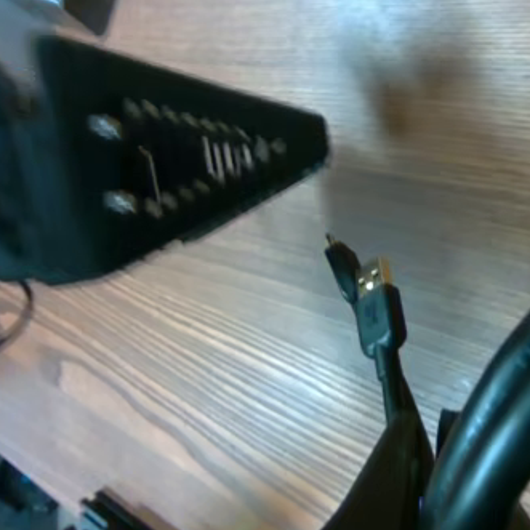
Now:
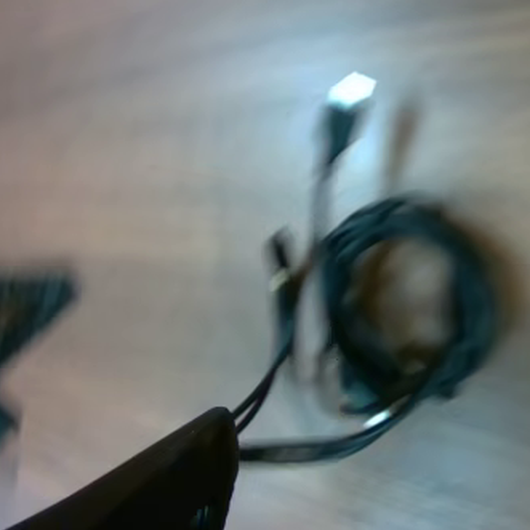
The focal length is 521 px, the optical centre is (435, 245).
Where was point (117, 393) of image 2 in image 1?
[185, 305]
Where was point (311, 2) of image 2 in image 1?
out of view
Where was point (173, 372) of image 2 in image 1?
[258, 290]
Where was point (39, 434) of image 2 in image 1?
[90, 339]
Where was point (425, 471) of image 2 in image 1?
out of view
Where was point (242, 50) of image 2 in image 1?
out of view
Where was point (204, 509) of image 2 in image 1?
on the gripper
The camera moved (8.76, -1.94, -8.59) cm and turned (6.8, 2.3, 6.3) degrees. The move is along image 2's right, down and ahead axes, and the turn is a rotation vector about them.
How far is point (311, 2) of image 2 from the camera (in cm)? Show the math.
Match in image 1: out of view, so can't triangulate
Depth by eye ~ 32.8 cm
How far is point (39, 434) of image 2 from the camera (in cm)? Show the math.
Match in image 1: (90, 339)
Lens distortion: too large to triangulate
Depth by eye ~ 52.4 cm
